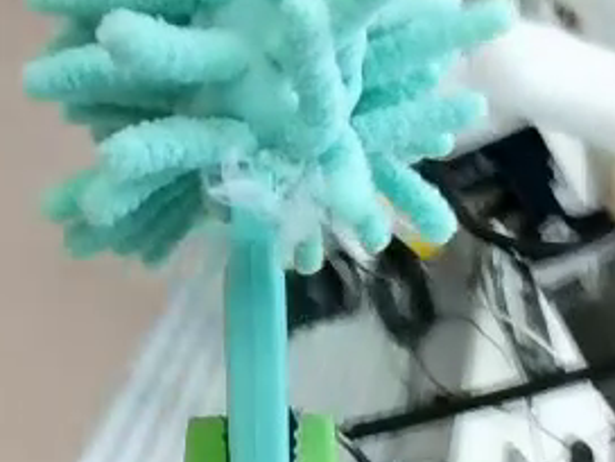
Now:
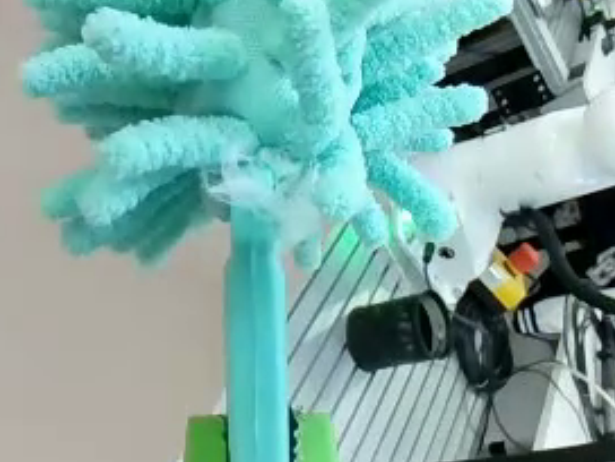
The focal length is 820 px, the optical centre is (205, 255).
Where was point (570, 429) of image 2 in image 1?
[500, 370]
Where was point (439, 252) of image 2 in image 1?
hidden
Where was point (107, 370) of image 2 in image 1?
out of view
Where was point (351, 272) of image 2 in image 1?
hidden
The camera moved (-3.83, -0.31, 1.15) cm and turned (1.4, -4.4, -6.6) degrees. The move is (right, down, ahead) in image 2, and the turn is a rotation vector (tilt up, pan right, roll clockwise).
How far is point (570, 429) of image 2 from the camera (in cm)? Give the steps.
In image 1: (500, 370)
Lens distortion: too large to triangulate
Estimated depth ≈ 112.4 cm
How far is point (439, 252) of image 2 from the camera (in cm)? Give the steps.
In image 1: hidden, so can't triangulate
Estimated depth ≈ 107.5 cm
